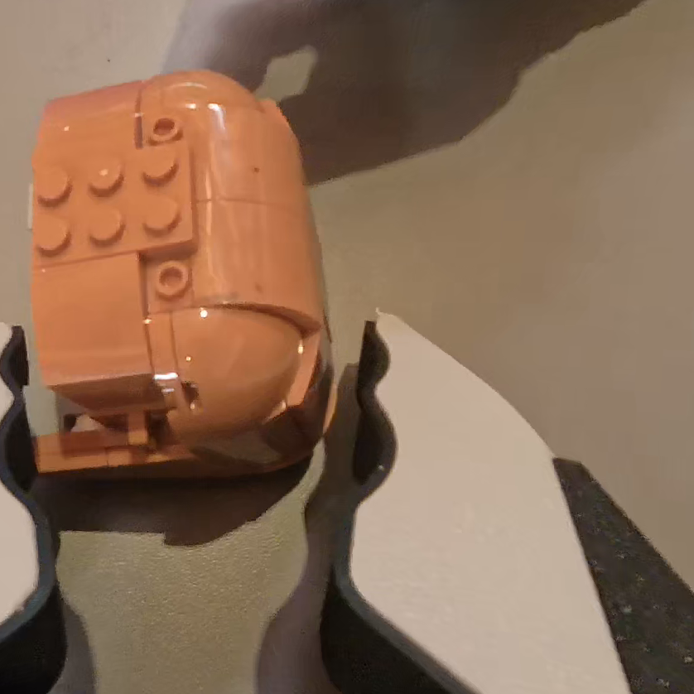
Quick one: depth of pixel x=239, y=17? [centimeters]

The camera is 18.6cm from pixel x=239, y=17.

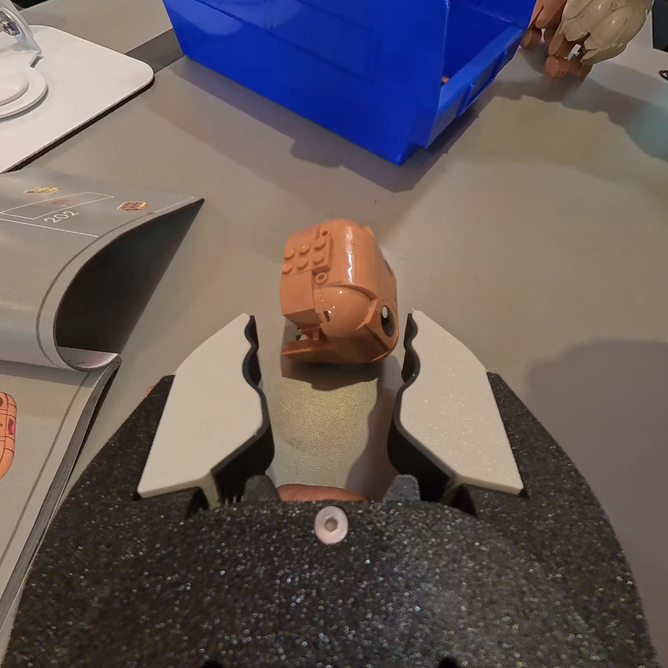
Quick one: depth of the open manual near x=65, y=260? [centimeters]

The camera is 12.3cm from the open manual near x=65, y=260.

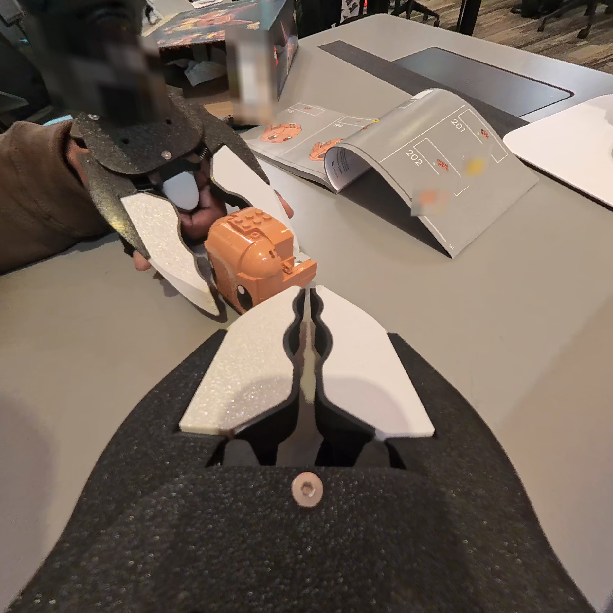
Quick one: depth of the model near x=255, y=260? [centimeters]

The camera is 15.1cm from the model near x=255, y=260.

